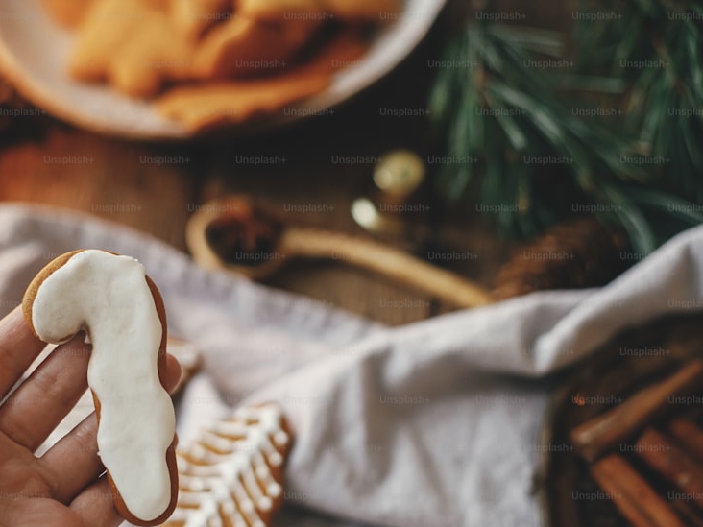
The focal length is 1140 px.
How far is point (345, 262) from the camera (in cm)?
57.7
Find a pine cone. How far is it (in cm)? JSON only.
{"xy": [565, 259], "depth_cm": 52.6}
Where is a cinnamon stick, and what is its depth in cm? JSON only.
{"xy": [632, 413], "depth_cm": 46.9}
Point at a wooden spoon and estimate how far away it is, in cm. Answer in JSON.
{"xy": [281, 242], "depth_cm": 57.1}
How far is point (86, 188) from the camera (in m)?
0.610
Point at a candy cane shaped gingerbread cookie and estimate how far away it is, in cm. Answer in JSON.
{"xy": [116, 369], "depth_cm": 41.7}
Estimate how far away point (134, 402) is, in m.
0.417
